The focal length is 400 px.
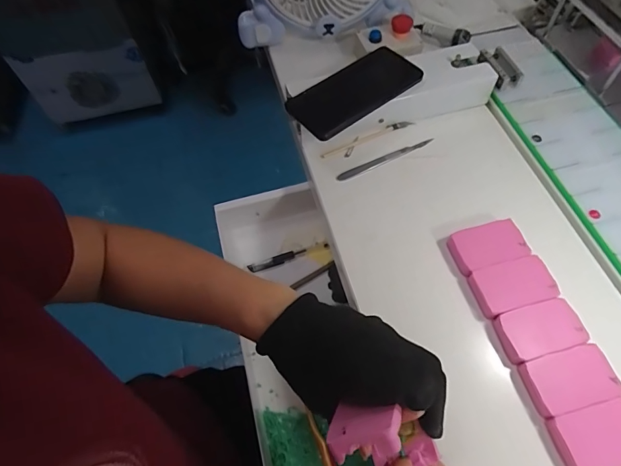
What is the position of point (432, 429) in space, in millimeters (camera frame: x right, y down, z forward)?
(84, 136, 278)

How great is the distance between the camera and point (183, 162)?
1.69 metres

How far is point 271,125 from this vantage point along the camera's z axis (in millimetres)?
1543

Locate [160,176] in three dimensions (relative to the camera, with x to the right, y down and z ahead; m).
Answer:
(-0.650, -0.246, 1.737)

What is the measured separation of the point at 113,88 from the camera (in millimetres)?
1458

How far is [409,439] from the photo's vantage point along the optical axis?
0.29m

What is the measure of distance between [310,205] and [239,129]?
1.11 meters

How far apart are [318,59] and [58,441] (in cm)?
58.2

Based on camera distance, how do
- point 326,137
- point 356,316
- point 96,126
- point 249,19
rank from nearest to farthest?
1. point 356,316
2. point 326,137
3. point 249,19
4. point 96,126

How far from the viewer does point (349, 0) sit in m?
0.56

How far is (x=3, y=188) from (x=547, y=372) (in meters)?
0.45

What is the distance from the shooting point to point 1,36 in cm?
125.8

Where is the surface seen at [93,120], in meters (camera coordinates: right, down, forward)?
(-0.837, -0.433, 1.548)

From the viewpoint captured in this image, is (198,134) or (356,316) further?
(198,134)

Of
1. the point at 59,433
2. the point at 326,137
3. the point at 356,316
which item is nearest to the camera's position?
the point at 59,433

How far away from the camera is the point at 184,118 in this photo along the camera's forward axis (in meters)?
1.57

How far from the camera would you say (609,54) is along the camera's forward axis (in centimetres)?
56.0

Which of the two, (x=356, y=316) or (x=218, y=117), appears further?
(x=218, y=117)

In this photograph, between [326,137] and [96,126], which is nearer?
[326,137]

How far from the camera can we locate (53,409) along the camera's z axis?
214mm

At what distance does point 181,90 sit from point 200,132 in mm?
169

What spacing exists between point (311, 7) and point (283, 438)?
59.6 cm

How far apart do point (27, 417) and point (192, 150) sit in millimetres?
1557
